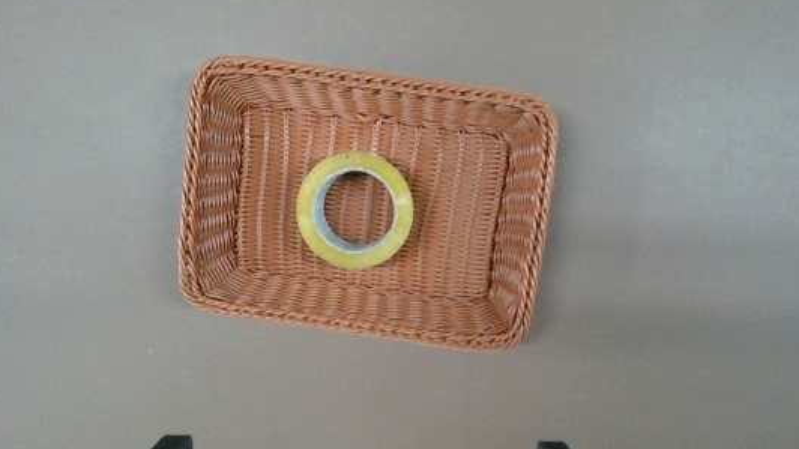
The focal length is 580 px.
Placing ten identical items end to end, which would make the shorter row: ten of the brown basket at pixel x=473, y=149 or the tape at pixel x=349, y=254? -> the tape
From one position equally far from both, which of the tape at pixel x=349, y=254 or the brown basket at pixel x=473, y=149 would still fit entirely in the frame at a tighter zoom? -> the tape
